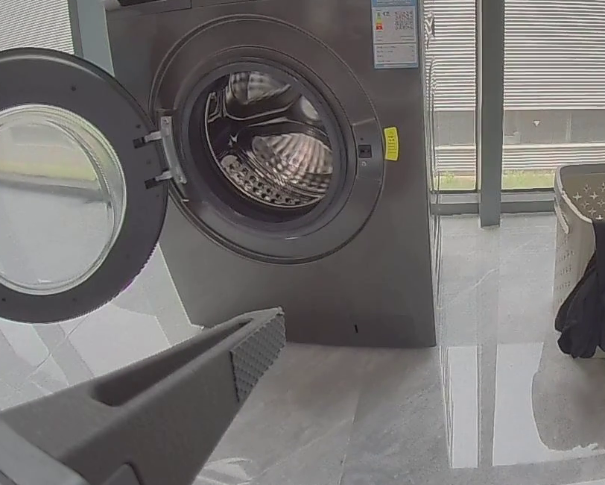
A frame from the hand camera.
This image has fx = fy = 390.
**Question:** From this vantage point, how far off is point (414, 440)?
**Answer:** By my estimate, point (414, 440) is 0.673 m from the camera.

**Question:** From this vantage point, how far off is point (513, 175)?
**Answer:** By my estimate, point (513, 175) is 1.175 m from the camera.

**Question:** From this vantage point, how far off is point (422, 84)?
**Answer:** By my estimate, point (422, 84) is 0.515 m from the camera.

